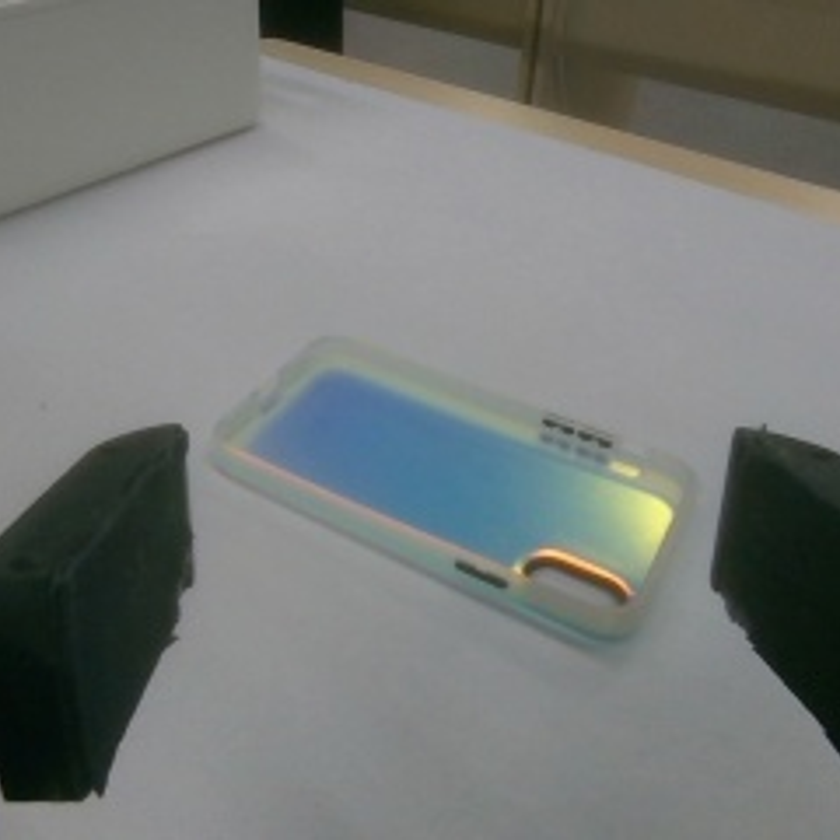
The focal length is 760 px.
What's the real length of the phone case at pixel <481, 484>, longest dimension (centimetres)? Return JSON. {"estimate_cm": 14.8}
